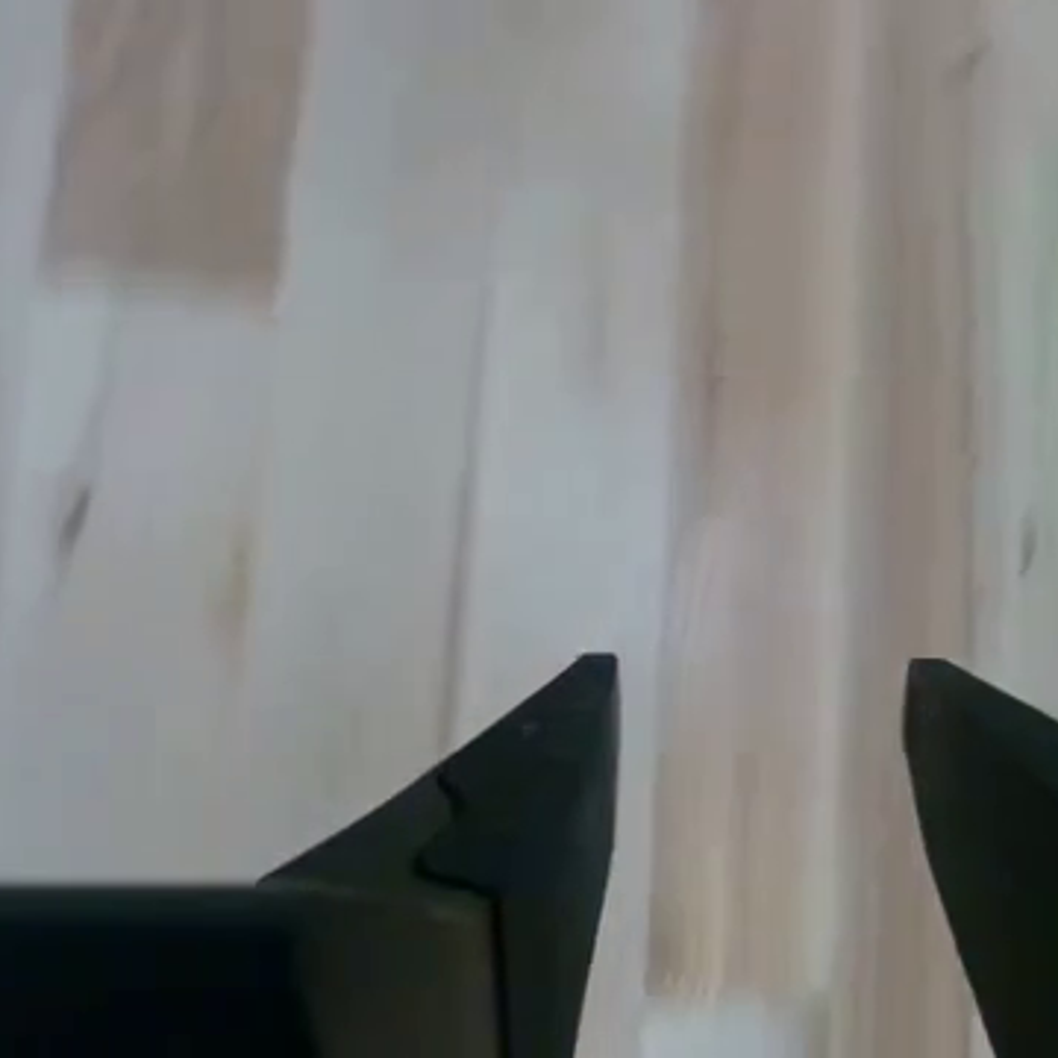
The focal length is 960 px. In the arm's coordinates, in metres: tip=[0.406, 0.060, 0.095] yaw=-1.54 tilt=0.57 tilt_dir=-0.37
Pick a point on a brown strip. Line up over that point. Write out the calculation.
Brown strip: at (180, 116)
Spot straight below the gripper: (603, 692)
Gap right in the picture ≈ -0.094 m
Gap up in the picture ≈ 0.120 m
Picture right, in the arm's axes = (cos(yaw), sin(yaw)) = (cos(-1.54), sin(-1.54)) = (0.031, -1.000)
Picture up, in the arm's axes = (-sin(yaw), cos(yaw)) = (1.000, 0.031)
Move = gap right * picture right + gap up * picture up = -0.094 * (0.031, -1.000) + 0.120 * (1.000, 0.031) = (0.117, 0.098) m
Target = tip + move = (0.406, 0.060) + (0.117, 0.098) = (0.523, 0.158) m
Distance to move = sqrt(0.117^2 + 0.098^2) = 0.153 m
Lined up to begin with (within 0.02 m)? 0.153 >= 0.02, so no
